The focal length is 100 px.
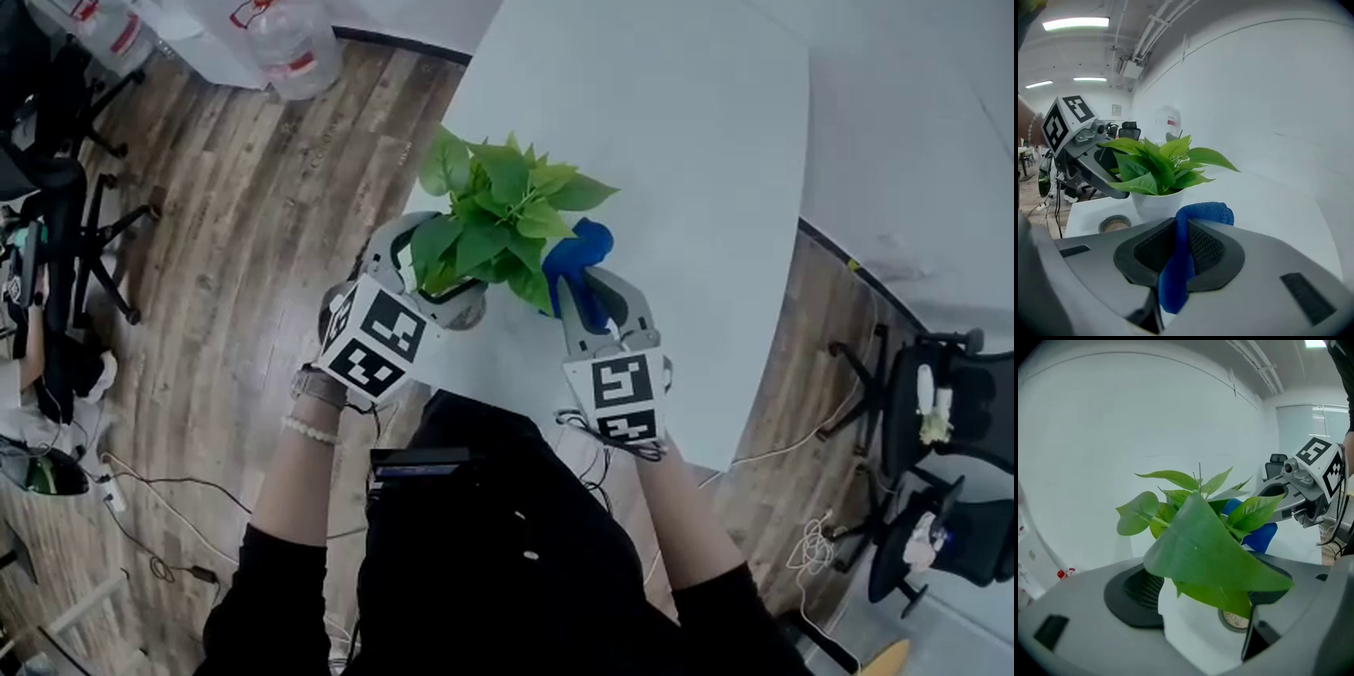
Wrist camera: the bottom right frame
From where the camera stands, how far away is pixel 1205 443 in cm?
89.5

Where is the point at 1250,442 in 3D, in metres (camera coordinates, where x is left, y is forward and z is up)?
(-1.040, 1.264, 1.109)

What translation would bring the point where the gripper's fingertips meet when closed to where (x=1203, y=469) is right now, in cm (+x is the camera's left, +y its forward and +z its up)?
(-15.3, 87.2, 45.6)

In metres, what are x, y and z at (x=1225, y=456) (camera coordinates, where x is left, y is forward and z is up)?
(-0.469, 1.076, 0.642)

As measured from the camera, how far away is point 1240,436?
1.11 m

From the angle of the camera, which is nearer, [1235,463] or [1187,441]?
[1187,441]

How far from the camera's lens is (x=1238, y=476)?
1.30 m

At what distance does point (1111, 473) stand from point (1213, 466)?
96.9 cm

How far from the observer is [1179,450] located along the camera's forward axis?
802 mm

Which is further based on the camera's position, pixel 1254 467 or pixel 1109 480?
pixel 1254 467

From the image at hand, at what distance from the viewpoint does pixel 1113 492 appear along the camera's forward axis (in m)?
0.65

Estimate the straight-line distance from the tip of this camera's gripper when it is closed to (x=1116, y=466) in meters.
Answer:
0.80

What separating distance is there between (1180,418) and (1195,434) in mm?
202

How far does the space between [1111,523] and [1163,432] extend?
2.703 ft

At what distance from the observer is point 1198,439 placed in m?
0.85

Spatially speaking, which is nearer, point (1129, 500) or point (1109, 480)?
point (1109, 480)

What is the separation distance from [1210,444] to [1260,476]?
4.386 ft

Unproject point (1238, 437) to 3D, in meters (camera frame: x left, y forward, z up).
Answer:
(-0.724, 1.102, 1.016)

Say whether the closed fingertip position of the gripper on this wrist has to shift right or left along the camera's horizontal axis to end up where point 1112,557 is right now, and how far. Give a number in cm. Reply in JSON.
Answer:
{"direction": "left", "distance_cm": 57.2}

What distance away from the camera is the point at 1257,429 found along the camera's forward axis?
50.73 inches

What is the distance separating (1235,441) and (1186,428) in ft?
2.49

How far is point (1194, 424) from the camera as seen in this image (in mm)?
773

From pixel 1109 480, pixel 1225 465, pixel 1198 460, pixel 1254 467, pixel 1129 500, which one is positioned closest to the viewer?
pixel 1109 480

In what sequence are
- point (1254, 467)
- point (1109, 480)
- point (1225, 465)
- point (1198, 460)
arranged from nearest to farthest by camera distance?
point (1109, 480) → point (1198, 460) → point (1225, 465) → point (1254, 467)

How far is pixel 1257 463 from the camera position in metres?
1.50

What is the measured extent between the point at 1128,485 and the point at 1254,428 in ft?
7.05
